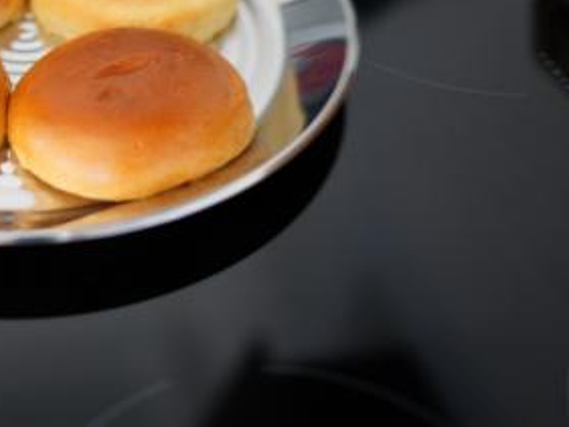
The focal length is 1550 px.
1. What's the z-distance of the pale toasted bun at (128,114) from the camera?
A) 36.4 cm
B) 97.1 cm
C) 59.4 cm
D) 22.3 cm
C
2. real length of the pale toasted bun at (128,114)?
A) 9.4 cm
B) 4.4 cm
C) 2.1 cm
A
